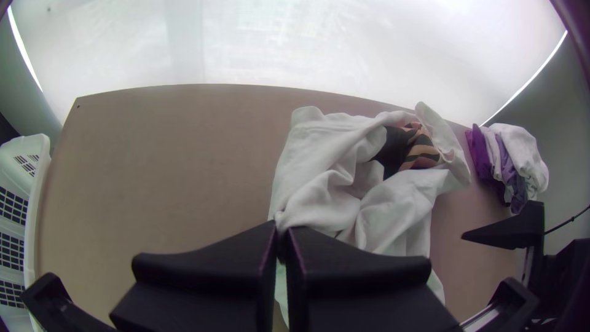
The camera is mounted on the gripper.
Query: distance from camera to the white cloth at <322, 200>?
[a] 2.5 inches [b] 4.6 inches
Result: [b]
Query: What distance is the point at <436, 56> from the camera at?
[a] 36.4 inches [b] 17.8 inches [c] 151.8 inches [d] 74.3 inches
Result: [b]
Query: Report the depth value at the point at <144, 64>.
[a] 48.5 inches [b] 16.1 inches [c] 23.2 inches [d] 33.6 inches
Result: [b]
